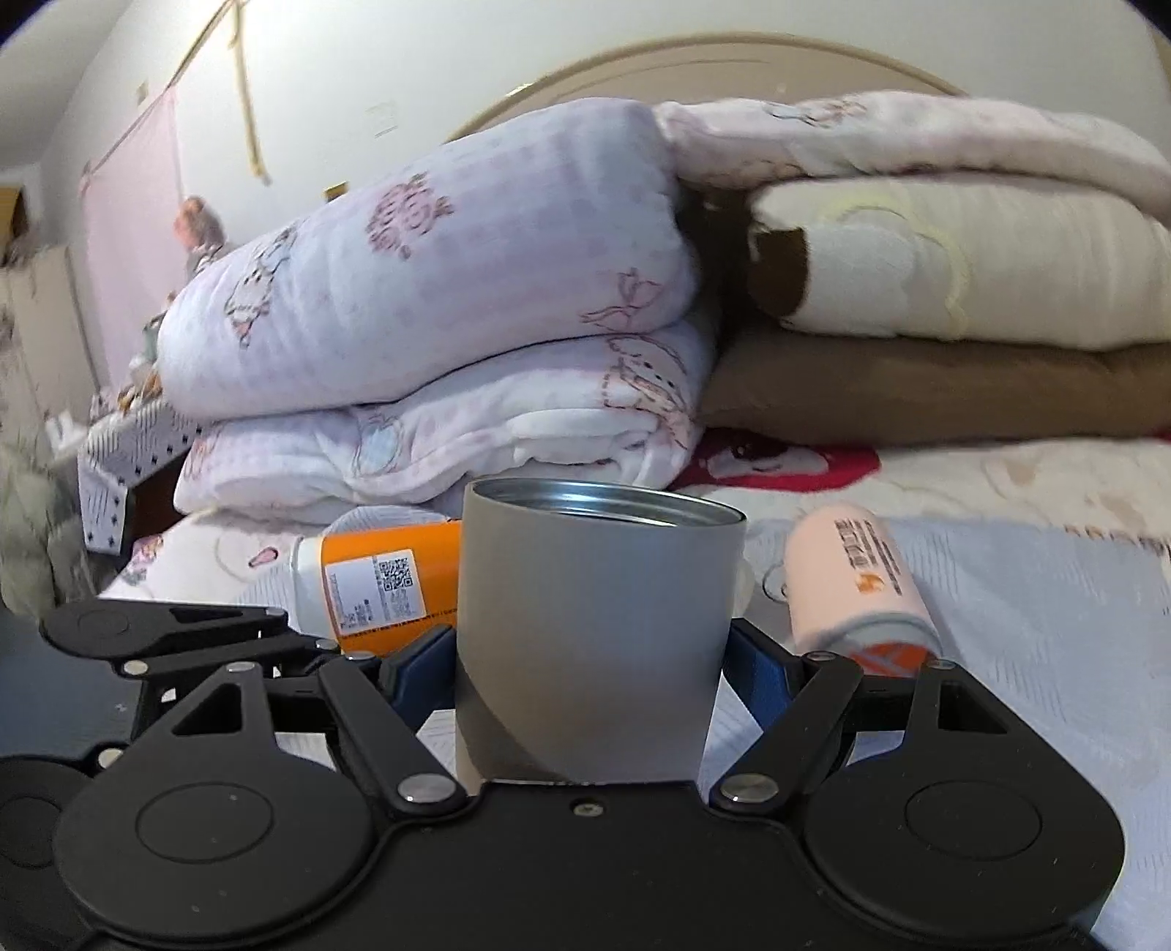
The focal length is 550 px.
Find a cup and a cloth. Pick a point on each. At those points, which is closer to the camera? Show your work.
Cup: at (595, 595), depth ~ 10.5 cm
Cloth: at (534, 229), depth ~ 34.8 cm
Depths: 10.5 < 34.8
Closer to the camera: cup
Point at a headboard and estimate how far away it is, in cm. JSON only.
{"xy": [705, 67], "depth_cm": 63.2}
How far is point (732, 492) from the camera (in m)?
0.427
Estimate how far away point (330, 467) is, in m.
0.493
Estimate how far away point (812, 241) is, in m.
0.369
